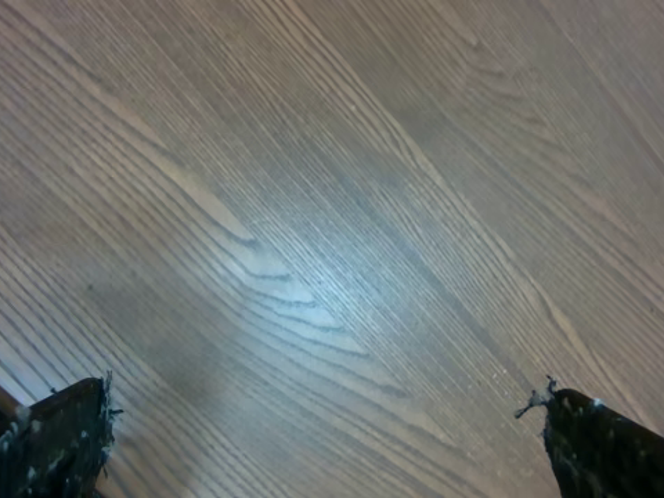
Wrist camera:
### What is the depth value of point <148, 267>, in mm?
Its depth is about 333 mm.

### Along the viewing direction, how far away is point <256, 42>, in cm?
Its depth is about 36.6 cm.

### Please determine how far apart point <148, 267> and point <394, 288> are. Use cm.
Close to 19.8 cm.

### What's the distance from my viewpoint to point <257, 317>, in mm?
It's 352 mm away.

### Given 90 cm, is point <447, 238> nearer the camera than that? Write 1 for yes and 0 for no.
1

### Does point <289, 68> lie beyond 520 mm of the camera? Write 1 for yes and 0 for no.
0

